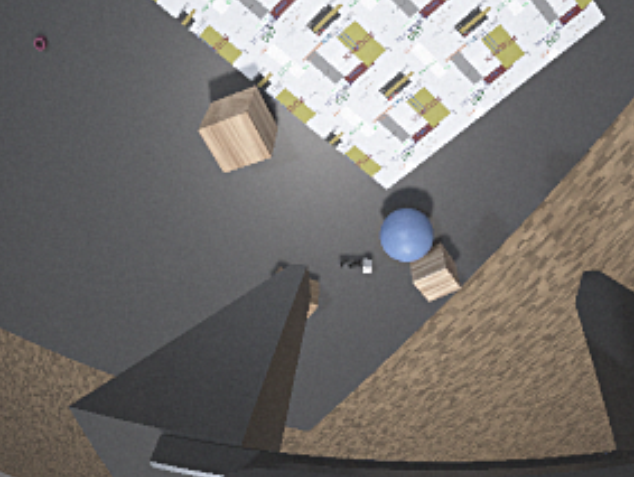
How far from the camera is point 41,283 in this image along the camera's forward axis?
50.8 centimetres

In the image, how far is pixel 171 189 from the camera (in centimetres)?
40.6

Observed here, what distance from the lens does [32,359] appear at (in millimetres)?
1928

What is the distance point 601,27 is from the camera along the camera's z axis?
287 millimetres

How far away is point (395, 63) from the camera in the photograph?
321 millimetres

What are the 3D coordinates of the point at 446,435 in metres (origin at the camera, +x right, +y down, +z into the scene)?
(0.567, 0.931, 2.193)

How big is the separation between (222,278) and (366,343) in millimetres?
172

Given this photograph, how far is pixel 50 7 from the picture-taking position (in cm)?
30.1

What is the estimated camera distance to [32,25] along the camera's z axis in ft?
1.019

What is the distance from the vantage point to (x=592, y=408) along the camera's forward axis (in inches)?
81.95

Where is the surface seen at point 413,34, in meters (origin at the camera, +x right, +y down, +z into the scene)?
(0.060, -0.132, 0.305)

